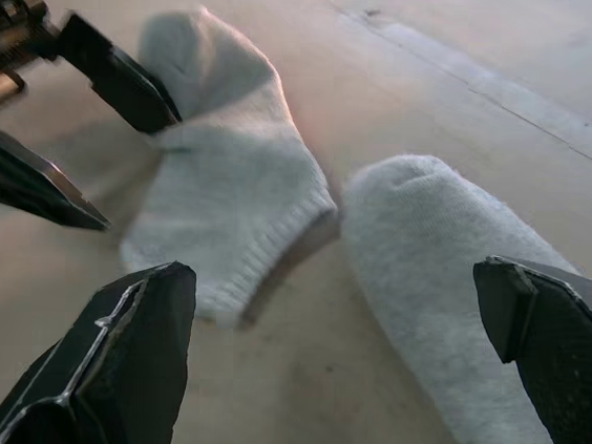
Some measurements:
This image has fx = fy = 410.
<question>Tell which is farther away: the point at (39, 6) or the point at (380, 42).</question>
<answer>The point at (380, 42).</answer>
<question>From where this photo was taken, how far away is the point at (566, 142)?</question>
<answer>0.18m.</answer>
<question>The point at (501, 345) further away than the point at (471, 242)? True or false?</question>
<answer>False.</answer>
<question>Of the two, the point at (420, 178) and the point at (125, 162), which is closest to the camera?</question>
<answer>The point at (420, 178).</answer>
<question>Determine the distance from the point at (471, 242) to the point at (125, 162).</question>
<answer>0.16m.</answer>
